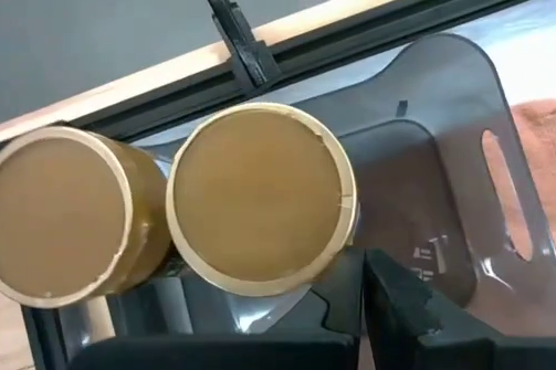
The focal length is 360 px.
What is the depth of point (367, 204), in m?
0.217
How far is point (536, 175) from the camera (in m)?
0.207
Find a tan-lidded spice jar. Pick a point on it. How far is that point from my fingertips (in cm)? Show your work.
Where the fingertips would meet: at (364, 264), depth: about 11.0 cm
Tan-lidded spice jar: at (263, 199), depth: about 10.7 cm
Ahead = object depth - fingertip depth = 10.7 - 11.0 = -0.3 cm
Right of the fingertips: about -3.0 cm
Down from the fingertips: about -2.0 cm
Straight-line distance = sqrt(ahead^2 + right^2 + down^2) = sqrt((-0.3)^2 + (-3.0)^2 + (-2.0)^2) = 3.6 cm
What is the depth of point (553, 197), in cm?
20.5
